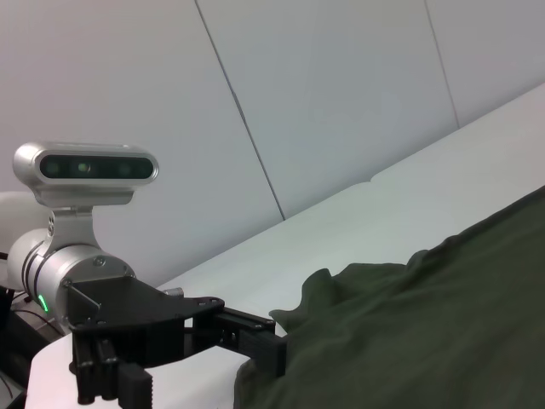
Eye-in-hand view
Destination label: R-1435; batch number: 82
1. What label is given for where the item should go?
The destination label is R-1435.
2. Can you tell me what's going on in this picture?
A robot arm with a black gripper and a camera on its wrist is reaching to the edge of a piece of fabric on a white surface.
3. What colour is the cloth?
The cloth is dark olive green.
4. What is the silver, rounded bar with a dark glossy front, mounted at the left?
It looks like a camera mounted on a robot arm.
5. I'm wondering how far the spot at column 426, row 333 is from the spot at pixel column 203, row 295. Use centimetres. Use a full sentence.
The real-world distance between the spot at pixel column 203, row 295 and the spot at column 426, row 333 is approximately 35.8 cm.
